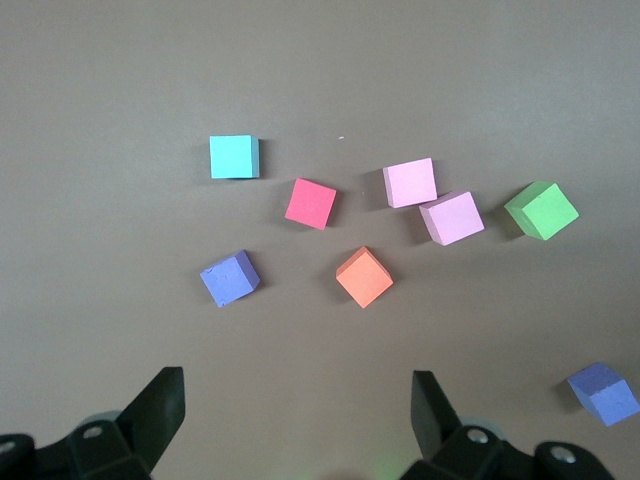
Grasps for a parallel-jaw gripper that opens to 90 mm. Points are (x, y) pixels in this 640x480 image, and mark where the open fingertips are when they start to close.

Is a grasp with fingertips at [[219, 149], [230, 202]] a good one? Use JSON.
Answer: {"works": false, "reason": "finger_hits_object"}

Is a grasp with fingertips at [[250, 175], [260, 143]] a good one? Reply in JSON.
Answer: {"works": false, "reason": "finger_hits_object"}

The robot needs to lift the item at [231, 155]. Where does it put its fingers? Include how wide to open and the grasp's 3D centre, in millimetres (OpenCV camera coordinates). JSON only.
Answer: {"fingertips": [[232, 184], [240, 130]], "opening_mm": 79, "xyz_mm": [-128, -128, 574]}

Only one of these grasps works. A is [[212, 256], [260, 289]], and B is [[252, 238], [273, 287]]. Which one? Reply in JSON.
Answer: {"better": "A", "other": "misses"}

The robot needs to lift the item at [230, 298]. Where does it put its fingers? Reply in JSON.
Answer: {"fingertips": [[222, 253], [244, 298]]}

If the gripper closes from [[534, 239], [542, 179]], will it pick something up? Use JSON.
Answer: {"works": true}

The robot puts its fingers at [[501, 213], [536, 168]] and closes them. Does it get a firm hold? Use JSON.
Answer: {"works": false, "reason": "slips"}

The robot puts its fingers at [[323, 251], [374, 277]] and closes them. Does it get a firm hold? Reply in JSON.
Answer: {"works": false, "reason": "finger_hits_object"}

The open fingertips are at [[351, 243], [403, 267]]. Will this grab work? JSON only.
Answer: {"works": false, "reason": "slips"}

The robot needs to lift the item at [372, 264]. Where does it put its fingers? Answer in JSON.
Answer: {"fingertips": [[343, 291], [382, 258]]}

